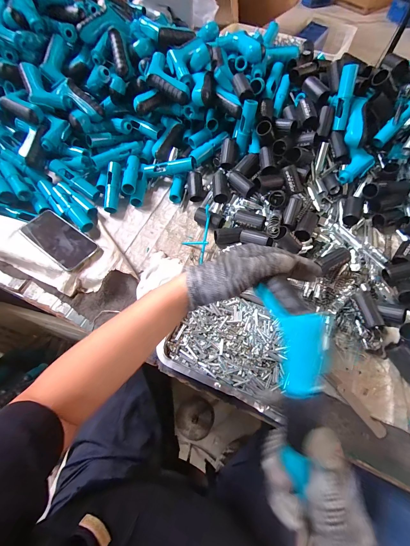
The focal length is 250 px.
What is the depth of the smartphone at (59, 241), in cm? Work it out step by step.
Edges: (34, 218), (85, 261)
Real span parallel to the image plane ~ 13.3 cm
Apparent span = sqrt((85 - 34)**2 + (261 - 218)**2) = 67 px
Distance from the camera = focal length * real span / apparent span = 250 * 13.3 / 67 = 49.6 cm
